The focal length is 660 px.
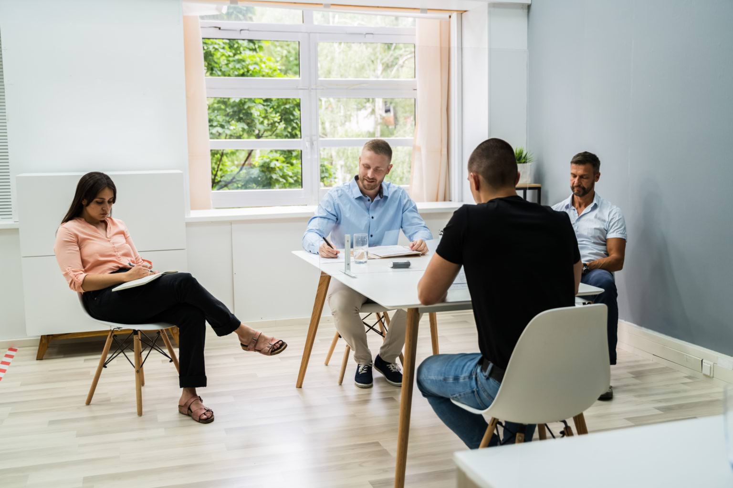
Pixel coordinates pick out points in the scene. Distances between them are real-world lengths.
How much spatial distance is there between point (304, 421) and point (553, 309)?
5.49ft

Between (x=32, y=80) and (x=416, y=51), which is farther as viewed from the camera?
(x=416, y=51)

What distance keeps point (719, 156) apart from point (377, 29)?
284 cm

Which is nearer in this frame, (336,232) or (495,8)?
(336,232)

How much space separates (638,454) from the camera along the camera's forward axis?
39.3 inches

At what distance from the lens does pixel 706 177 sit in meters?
3.49

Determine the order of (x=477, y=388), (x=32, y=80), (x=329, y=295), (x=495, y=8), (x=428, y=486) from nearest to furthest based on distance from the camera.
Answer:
(x=477, y=388) < (x=428, y=486) < (x=329, y=295) < (x=32, y=80) < (x=495, y=8)

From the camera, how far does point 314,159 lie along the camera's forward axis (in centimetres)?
518

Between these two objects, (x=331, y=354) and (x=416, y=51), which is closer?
(x=331, y=354)

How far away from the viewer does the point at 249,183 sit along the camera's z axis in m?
5.09

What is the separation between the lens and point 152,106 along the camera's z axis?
14.4ft

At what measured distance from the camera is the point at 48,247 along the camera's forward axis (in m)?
4.02

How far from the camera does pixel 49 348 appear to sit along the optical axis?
434 centimetres

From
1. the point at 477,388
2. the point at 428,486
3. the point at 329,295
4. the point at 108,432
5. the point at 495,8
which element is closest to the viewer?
the point at 477,388

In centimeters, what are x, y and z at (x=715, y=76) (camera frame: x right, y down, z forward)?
(181, -87, 340)

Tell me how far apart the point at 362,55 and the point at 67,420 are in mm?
3463

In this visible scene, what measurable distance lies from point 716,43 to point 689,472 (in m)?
3.11

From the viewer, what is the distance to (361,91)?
527 centimetres

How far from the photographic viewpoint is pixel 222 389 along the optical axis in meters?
3.51

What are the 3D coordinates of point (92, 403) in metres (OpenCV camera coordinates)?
(-1.39, 0.81, 3.32)

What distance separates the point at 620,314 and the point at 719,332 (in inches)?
30.4

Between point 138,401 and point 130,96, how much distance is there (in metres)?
2.16

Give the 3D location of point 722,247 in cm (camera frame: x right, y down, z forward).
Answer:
(185, 2, 342)
